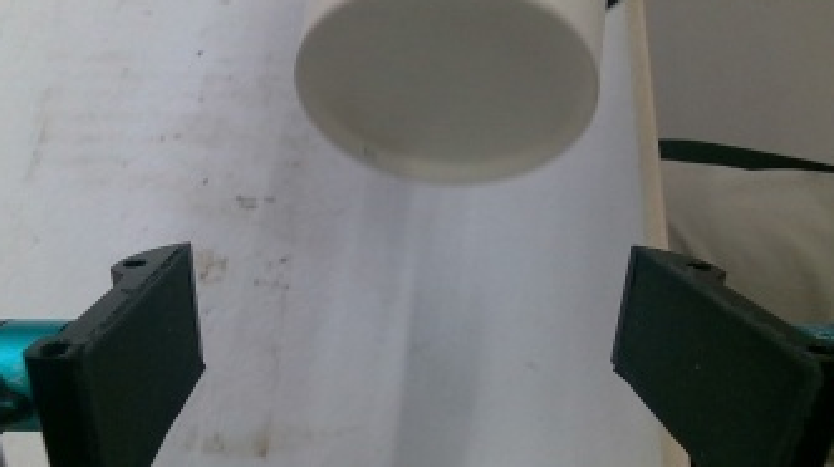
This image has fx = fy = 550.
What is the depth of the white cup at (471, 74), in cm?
9.6
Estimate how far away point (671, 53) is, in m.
0.916
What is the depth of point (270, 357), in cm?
20.3
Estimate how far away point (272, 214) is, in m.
0.224
